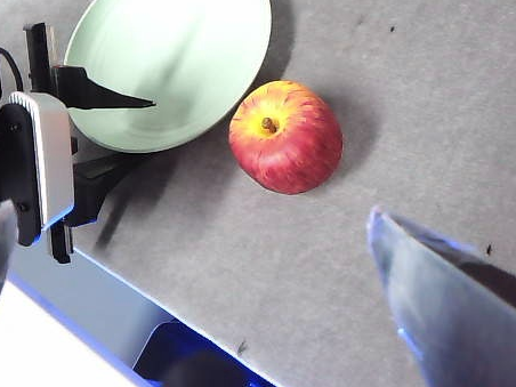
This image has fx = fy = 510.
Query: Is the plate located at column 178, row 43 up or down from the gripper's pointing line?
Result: down
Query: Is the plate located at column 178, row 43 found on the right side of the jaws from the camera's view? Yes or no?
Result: no
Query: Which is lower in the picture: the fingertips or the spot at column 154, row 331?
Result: the spot at column 154, row 331
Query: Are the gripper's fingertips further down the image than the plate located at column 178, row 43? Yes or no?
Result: yes
